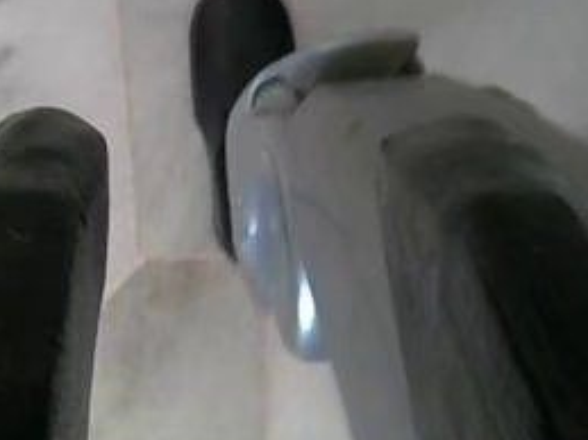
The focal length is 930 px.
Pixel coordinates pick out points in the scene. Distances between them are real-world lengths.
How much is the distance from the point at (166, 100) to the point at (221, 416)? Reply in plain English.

About 8.8 inches apart.

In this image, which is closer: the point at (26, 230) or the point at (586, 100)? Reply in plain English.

I'd say the point at (26, 230).

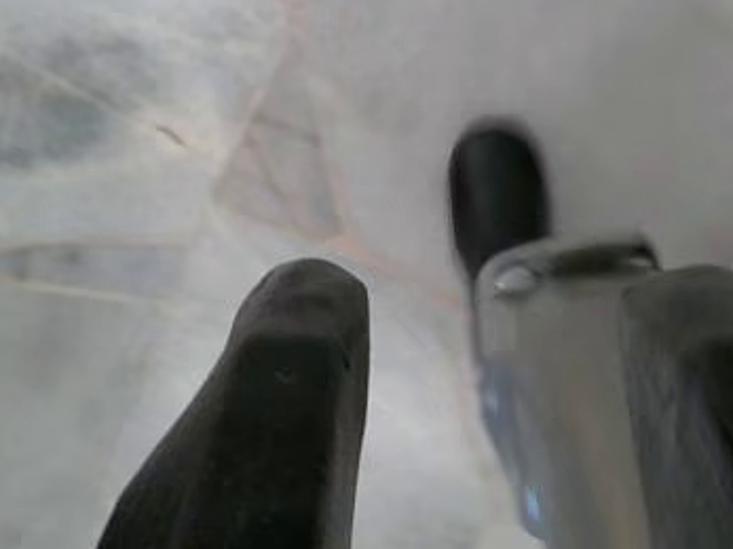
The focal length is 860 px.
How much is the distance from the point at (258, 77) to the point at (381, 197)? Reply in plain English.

About 4.9 inches apart.

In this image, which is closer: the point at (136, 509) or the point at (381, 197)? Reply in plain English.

I'd say the point at (136, 509).

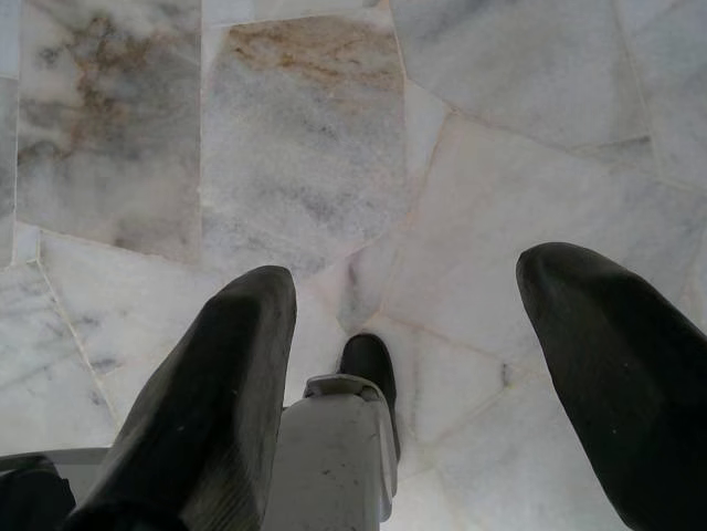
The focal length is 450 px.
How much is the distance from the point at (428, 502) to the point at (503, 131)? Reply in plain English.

About 21.2 inches apart.

